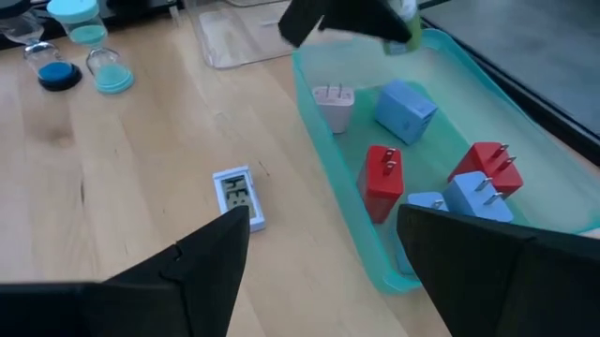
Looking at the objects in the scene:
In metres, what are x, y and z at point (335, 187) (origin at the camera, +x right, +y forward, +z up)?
(0.034, 0.293, -0.019)

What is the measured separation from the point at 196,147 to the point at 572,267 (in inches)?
12.64

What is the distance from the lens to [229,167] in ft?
1.028

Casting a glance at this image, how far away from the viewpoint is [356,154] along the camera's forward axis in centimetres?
32.6

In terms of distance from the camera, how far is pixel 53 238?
26.3 cm

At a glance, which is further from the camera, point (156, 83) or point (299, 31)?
point (156, 83)

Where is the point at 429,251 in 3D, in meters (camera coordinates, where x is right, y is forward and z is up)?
(0.037, 0.086, -0.023)

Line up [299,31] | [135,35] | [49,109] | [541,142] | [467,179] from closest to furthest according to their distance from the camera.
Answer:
[299,31]
[467,179]
[541,142]
[49,109]
[135,35]

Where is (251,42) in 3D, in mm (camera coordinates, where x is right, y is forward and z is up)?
(-69, 438, 182)

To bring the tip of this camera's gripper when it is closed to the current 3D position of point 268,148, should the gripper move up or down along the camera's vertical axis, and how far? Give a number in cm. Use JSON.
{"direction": "up", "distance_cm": 4.0}

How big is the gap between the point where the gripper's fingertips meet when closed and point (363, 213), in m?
0.119

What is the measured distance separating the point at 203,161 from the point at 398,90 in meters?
0.217

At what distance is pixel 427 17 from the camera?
48.4 centimetres

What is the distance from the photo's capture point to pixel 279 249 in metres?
0.264

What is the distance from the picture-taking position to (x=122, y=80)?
0.370 m

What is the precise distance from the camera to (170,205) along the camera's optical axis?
0.936 feet

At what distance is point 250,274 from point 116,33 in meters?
0.415

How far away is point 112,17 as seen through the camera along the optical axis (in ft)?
1.424

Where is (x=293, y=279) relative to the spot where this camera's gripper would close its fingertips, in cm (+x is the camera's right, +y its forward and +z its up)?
(-1.5, 14.1, -7.3)

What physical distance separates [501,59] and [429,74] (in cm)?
16.4

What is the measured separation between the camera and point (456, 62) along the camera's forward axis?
33.8 centimetres

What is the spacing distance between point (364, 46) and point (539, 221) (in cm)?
24.7

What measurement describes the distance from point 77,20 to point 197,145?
0.169 m

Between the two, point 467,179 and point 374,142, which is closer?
point 467,179

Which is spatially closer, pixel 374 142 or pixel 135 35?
pixel 374 142

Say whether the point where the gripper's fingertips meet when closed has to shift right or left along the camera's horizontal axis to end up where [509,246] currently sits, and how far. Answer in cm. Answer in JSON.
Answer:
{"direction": "right", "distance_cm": 3.2}

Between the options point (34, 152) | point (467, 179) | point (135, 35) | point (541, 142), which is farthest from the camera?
point (135, 35)
